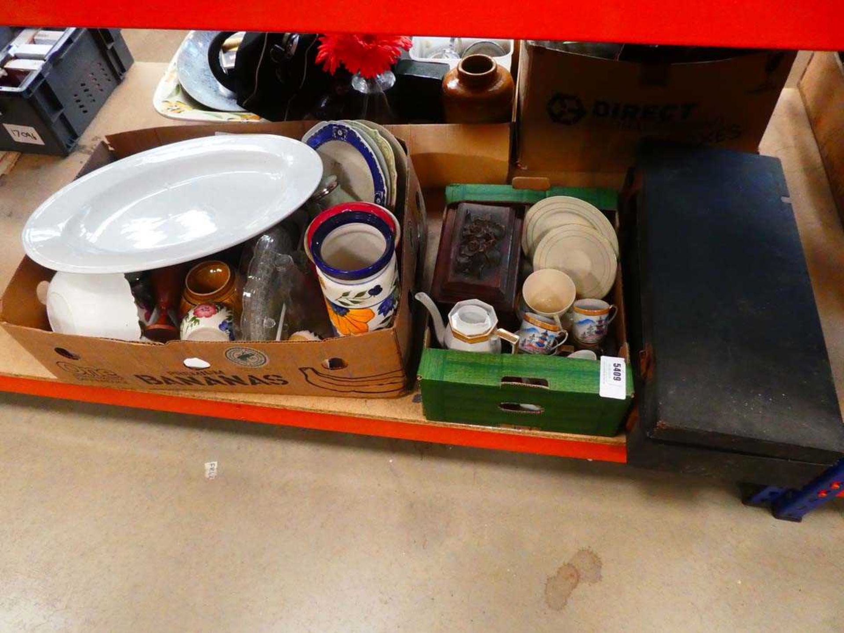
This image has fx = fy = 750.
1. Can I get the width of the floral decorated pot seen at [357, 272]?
0.4ft
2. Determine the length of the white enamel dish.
1.6ft
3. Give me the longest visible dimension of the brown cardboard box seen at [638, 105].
1.4ft
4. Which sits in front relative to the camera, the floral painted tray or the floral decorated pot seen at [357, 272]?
the floral decorated pot
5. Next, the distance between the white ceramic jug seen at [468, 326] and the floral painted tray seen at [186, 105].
2.4ft
